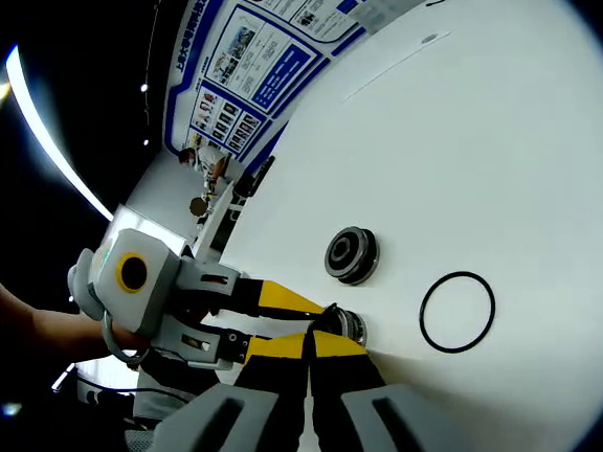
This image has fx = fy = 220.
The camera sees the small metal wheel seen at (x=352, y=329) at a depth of 12 cm.
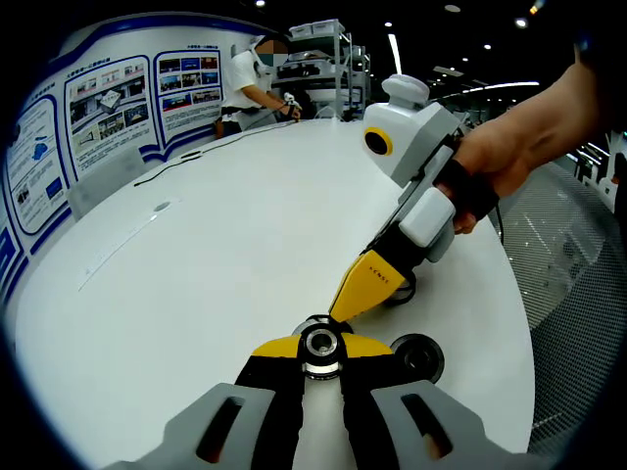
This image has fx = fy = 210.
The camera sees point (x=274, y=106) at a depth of 116 cm.
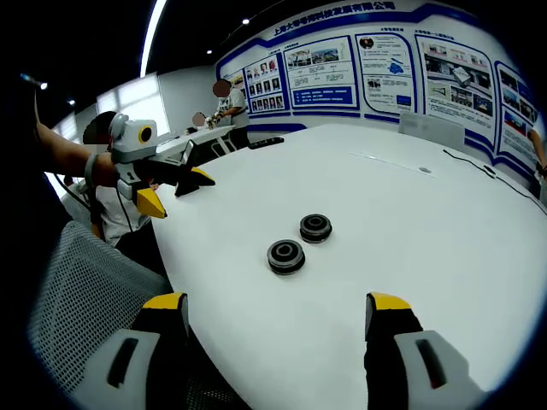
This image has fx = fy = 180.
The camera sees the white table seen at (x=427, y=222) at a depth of 22 cm.
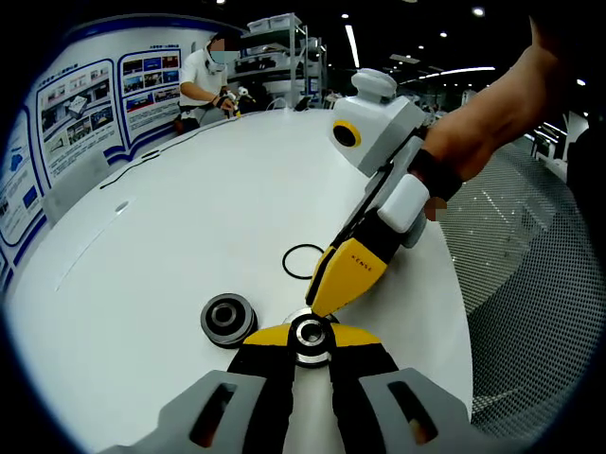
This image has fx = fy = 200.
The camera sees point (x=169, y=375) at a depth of 10 cm.
